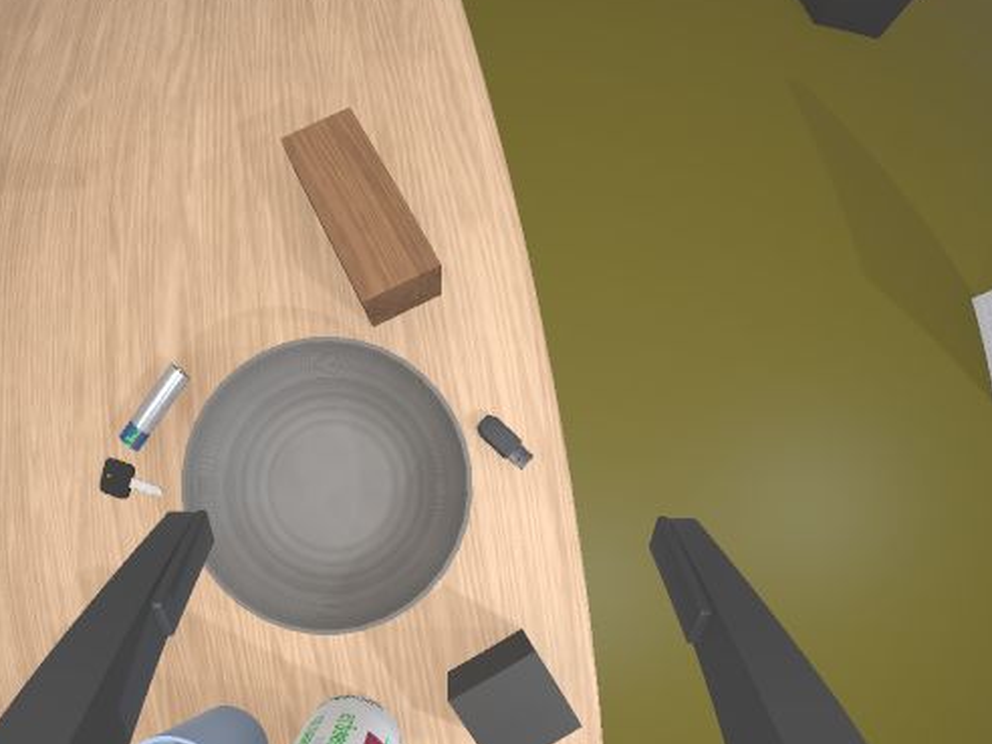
How far laterally do the gripper fingers have to travel to be aligned with the block at pixel (363,216)? Measure in mm. Tell me briefly.
Answer: Probably 45 millimeters left.
What translation, sideways and vertical only, points the jaws at the cube at pixel (511,702)? Measure in mm. Answer in a sentence.
Answer: Translate 45 millimeters right and 211 millimeters down.
how much left or right till im lined up with the USB stick
Measure in mm. Tell me briefly.
Answer: About 45 millimeters right, I think.
How far does the bowl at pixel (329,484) lie from the point of view of this shot? Measure in mm. Answer in a sentence.
Answer: It's roughly 372 millimeters from the lens.
Relative to the fingertips, is the battery or the spot at (484,706) nearer? Answer in a sentence.
Answer: I'd say the spot at (484,706).
Is the key leftwards compared to the claw? Yes or no?
Answer: yes
